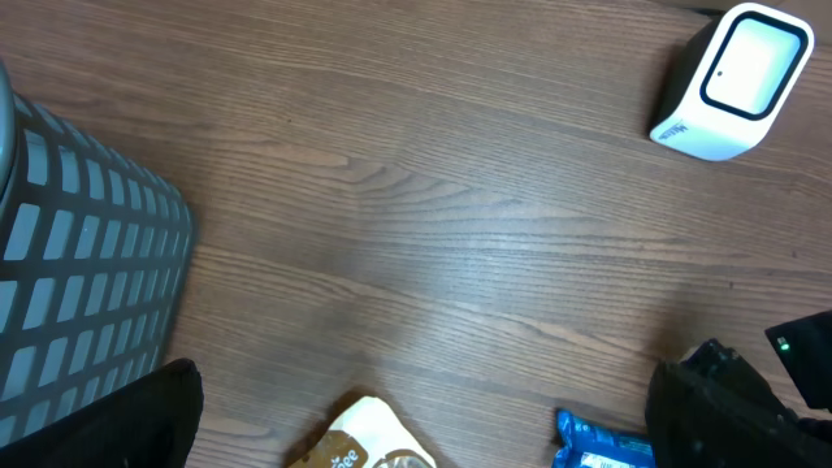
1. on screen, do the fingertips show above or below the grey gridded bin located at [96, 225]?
Below.
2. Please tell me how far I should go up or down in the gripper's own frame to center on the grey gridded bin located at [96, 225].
Down: 3.0 centimetres.
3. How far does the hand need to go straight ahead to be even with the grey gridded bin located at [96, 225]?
15.0 centimetres.
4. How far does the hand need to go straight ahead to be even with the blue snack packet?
20.8 centimetres.
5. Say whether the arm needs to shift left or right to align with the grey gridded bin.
Left.
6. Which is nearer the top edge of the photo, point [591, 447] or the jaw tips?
The jaw tips.
